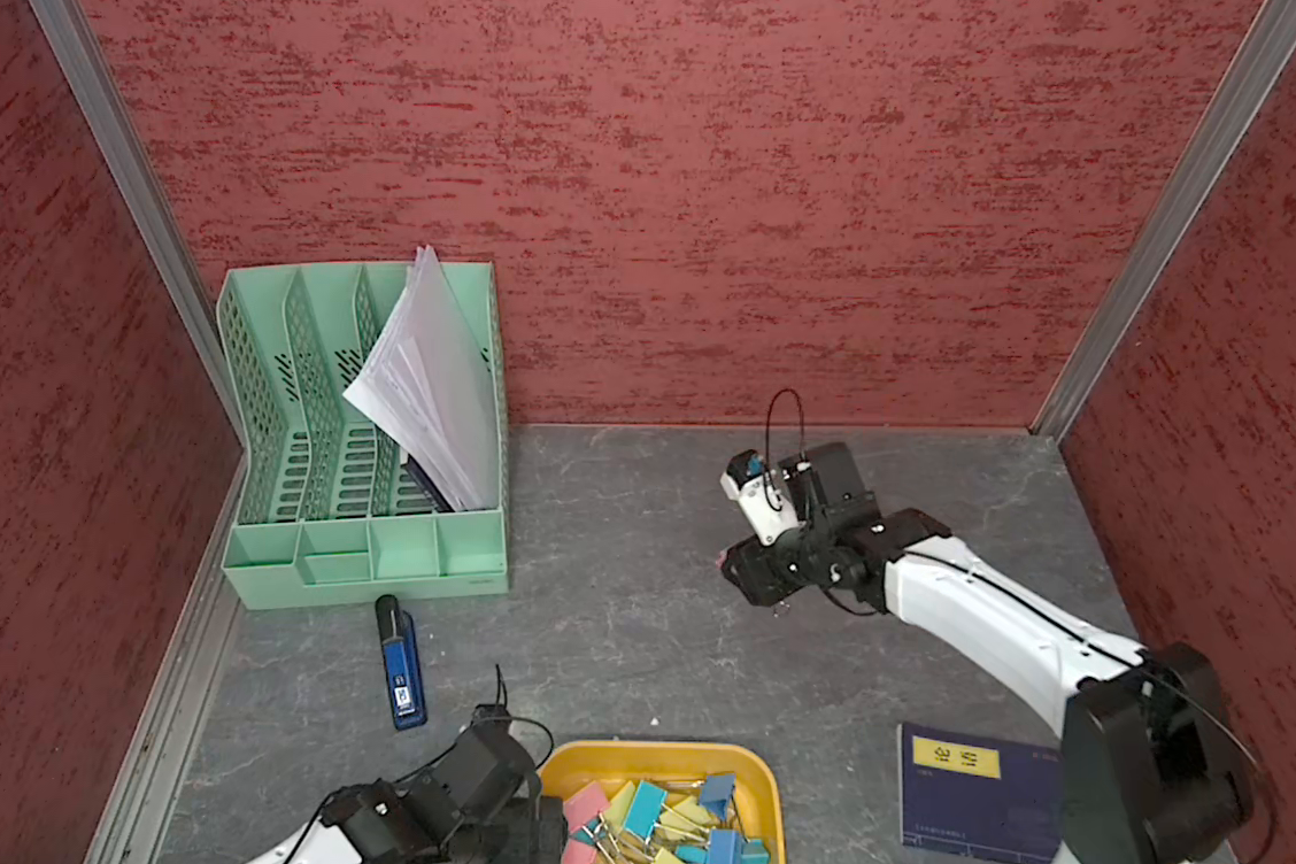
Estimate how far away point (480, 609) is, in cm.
103.4
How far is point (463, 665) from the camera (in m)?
0.992
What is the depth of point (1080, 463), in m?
1.206
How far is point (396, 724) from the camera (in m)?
0.937
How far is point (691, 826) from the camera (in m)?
0.848
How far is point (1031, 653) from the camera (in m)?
0.531
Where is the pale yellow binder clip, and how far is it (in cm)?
(684, 822), 84.7 cm
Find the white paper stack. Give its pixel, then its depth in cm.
(429, 379), 95.6 cm
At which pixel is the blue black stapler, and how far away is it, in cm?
(399, 635), 97.8 cm
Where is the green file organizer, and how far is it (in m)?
(321, 480), 1.111 m
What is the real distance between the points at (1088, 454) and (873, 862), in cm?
69.3
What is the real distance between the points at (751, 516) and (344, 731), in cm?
51.5
